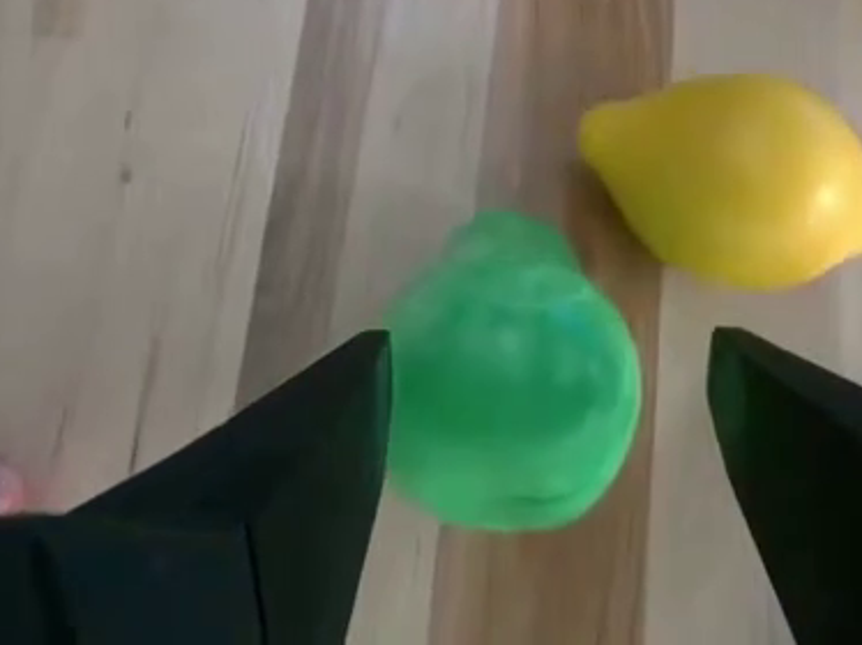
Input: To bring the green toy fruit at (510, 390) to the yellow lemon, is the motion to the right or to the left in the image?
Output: Right.
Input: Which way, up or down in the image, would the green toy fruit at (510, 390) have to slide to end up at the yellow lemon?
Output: Up.
